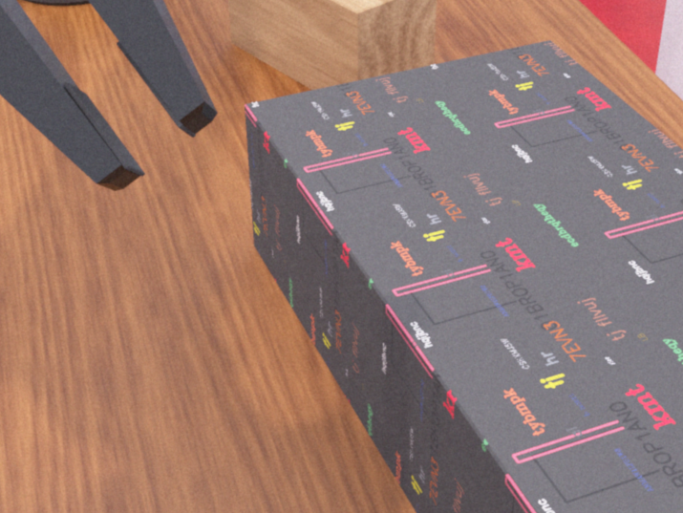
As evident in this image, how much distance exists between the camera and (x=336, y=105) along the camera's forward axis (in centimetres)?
50.3

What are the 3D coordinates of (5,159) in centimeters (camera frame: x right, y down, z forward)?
(-16.5, -4.8, 61.0)

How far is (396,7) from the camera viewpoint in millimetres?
619

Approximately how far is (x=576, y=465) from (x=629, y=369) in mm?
45

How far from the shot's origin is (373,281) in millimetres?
410

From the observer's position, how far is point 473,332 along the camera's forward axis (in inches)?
15.27

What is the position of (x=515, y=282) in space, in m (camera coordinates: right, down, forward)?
(0.057, 0.008, 0.408)

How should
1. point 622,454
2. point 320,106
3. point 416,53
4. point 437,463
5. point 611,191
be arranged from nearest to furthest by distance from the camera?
point 622,454, point 437,463, point 611,191, point 320,106, point 416,53

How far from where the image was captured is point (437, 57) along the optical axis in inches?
27.13

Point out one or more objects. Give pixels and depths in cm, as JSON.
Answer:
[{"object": "block", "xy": [332, 20], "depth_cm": 62.1}]

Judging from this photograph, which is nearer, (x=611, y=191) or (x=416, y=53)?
(x=611, y=191)

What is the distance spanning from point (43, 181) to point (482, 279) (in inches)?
10.49

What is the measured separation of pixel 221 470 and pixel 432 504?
8.1 cm

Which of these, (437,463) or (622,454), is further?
(437,463)

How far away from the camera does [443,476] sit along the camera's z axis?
388mm

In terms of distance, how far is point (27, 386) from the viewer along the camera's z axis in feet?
1.568

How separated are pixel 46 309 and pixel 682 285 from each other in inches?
10.18

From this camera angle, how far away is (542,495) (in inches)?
13.13
